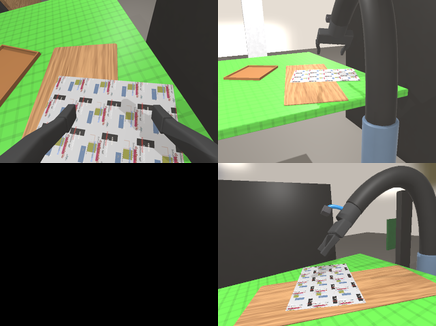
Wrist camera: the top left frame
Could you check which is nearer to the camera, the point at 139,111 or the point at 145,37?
point at 139,111
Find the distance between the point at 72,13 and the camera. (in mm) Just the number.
445
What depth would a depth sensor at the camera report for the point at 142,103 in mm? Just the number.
234
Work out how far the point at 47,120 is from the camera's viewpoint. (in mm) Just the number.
239
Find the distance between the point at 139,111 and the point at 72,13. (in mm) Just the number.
472
